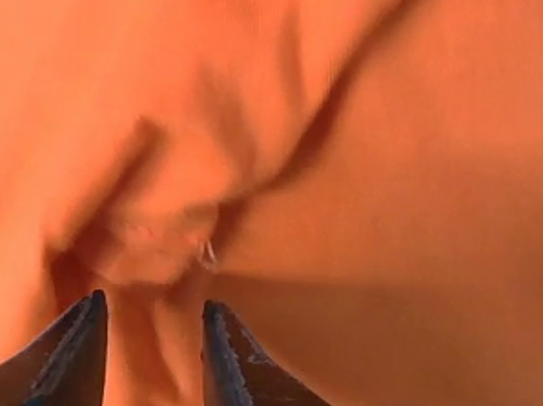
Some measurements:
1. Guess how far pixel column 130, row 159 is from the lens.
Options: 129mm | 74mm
129mm
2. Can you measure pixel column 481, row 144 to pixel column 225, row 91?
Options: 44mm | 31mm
44mm
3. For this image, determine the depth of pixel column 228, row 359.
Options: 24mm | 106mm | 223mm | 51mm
106mm
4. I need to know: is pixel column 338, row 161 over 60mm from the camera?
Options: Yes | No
Yes
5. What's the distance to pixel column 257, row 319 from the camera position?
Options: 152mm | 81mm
152mm
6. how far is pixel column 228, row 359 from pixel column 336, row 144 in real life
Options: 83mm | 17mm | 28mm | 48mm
48mm
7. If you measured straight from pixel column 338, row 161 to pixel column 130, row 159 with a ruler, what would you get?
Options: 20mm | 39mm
39mm
